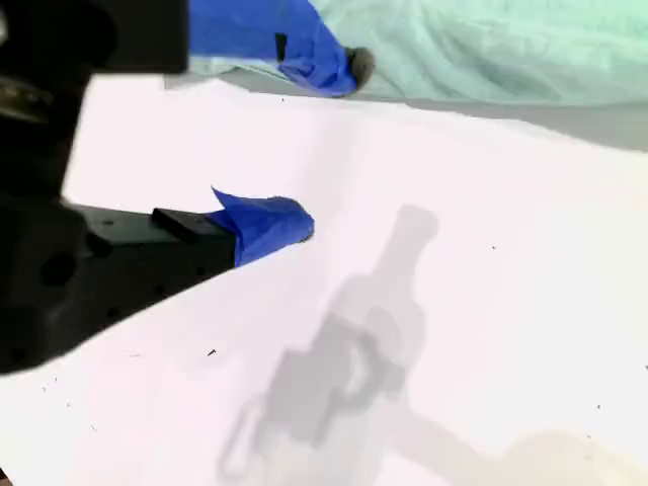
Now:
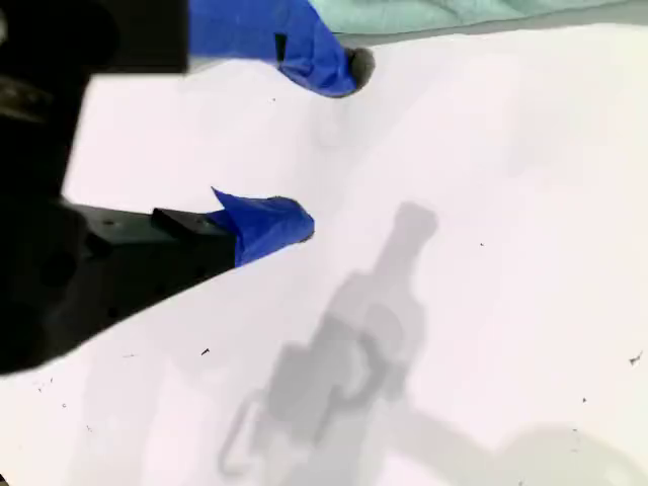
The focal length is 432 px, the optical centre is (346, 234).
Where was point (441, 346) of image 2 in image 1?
[441, 348]
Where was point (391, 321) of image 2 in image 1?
[391, 323]
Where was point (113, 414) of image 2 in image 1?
[116, 413]
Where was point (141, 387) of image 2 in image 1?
[143, 386]
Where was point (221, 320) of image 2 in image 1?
[222, 321]
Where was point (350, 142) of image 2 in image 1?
[350, 143]
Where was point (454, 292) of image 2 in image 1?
[453, 294]
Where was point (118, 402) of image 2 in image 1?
[121, 401]
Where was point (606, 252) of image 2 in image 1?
[606, 255]
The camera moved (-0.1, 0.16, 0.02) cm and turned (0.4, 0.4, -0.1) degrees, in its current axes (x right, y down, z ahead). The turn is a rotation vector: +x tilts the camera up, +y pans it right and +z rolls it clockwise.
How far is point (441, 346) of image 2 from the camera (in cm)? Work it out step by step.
In image 1: (441, 348)
Lens distortion: too large to triangulate
Estimated depth ~ 13.3 cm
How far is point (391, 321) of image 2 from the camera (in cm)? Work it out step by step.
In image 1: (391, 323)
Lens distortion: too large to triangulate
Estimated depth ~ 14.4 cm
